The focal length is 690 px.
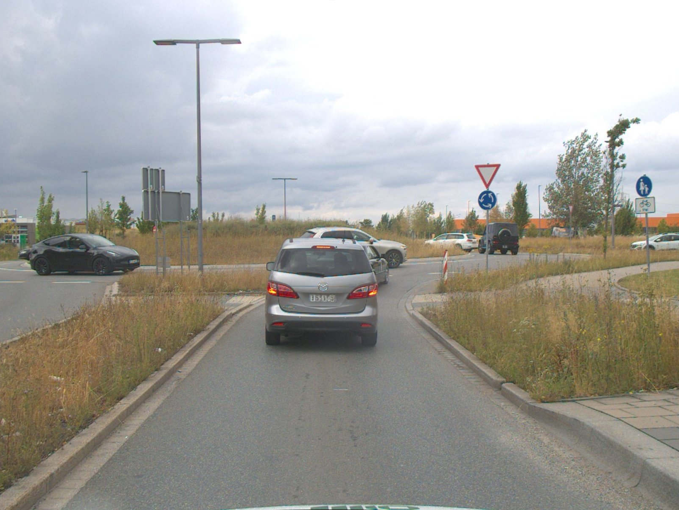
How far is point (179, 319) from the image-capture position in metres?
9.51

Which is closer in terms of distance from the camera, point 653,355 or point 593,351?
point 653,355

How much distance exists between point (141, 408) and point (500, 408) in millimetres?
3504

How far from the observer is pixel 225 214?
43953 millimetres

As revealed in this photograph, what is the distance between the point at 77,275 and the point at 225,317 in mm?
17361

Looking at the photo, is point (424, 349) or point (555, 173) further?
point (555, 173)

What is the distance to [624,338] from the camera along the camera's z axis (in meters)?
7.10

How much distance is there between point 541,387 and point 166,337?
17.6ft

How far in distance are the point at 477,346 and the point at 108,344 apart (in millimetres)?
4998

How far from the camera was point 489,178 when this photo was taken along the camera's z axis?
843 inches

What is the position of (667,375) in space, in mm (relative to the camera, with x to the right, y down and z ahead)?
(3217, 1125, 6779)

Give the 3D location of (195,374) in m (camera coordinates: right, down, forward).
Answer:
(-1.75, 1.38, 8.31)

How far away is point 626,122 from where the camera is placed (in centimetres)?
2942

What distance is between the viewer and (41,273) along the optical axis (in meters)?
28.1

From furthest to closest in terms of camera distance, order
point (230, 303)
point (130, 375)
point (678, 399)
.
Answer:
point (230, 303) → point (130, 375) → point (678, 399)

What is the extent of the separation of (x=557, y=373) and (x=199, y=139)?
49.3 ft

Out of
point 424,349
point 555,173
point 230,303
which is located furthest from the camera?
point 555,173

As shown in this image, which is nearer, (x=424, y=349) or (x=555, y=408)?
(x=555, y=408)

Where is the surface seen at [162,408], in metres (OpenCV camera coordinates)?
(-1.69, 1.38, 6.49)

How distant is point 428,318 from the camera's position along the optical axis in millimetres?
13247

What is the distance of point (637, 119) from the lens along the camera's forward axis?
29.3m

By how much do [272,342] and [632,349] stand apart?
16.5 ft

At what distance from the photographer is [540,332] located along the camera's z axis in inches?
331
